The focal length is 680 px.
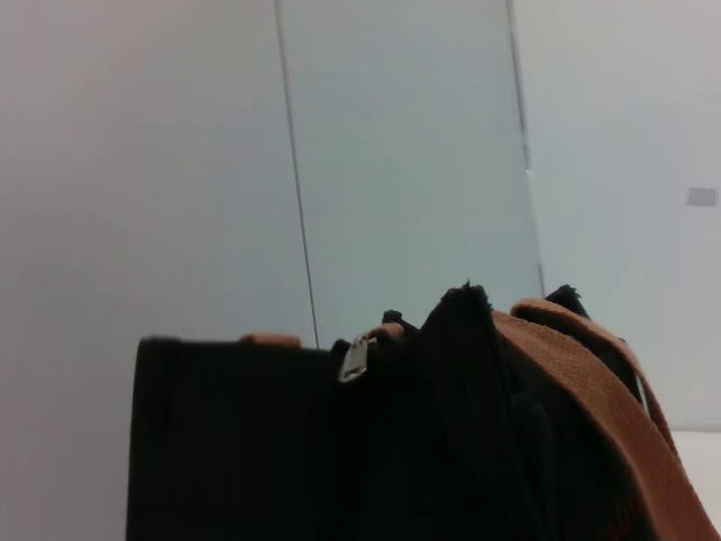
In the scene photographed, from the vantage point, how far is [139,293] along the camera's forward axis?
1.797ft

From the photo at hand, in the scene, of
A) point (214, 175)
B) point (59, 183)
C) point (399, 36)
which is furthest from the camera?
point (399, 36)

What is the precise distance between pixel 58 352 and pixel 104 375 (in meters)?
0.039

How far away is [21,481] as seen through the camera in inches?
18.77

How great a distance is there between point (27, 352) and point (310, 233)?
288mm

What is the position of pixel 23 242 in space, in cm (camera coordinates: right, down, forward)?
(-23.4, -2.2, 49.2)

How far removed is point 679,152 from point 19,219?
69.9 centimetres

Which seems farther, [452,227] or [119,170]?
[452,227]

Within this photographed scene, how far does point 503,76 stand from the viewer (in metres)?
0.917

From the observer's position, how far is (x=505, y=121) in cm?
91.2

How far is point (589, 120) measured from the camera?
2.854 feet

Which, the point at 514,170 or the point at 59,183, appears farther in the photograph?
the point at 514,170

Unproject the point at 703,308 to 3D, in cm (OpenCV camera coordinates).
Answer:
(40.1, 4.0, 79.4)

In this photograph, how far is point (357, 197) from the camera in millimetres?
733

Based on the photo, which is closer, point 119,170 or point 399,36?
point 119,170

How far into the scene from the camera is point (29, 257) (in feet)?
1.622

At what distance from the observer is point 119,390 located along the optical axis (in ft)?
1.740

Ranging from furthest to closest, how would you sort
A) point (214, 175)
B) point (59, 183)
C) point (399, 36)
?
point (399, 36)
point (214, 175)
point (59, 183)

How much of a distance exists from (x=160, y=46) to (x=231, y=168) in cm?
11.6

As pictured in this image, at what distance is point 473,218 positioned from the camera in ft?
2.811

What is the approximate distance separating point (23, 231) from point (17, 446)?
15.0 centimetres

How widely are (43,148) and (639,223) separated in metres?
0.660

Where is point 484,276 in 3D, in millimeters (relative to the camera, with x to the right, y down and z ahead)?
(166, 4, 862)
